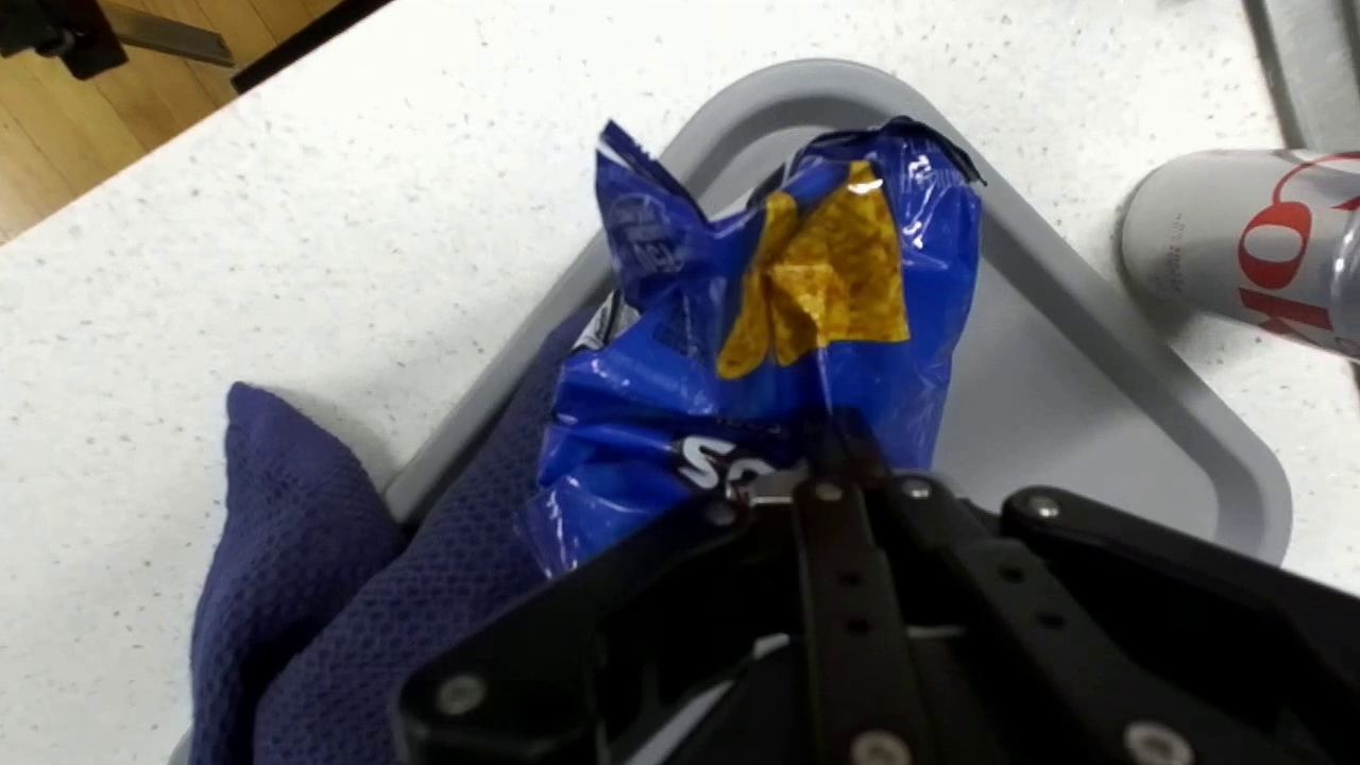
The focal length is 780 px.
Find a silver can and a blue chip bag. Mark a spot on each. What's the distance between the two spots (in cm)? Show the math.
Silver can: pixel (1239, 219), depth ~ 22.9 cm
Blue chip bag: pixel (781, 315), depth ~ 15.5 cm
Offset across the image ~ 14.8 cm
Depth offset = 22.9 - 15.5 = 7.4 cm
Distance = sqrt(offset across the image**2 + depth offset**2) = sqrt(14.8**2 + 7.4**2) = 16.5 cm
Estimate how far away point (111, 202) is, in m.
0.260
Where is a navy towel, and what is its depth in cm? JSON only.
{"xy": [366, 614], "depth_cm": 22.8}
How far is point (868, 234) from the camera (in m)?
0.152
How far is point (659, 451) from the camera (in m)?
0.164
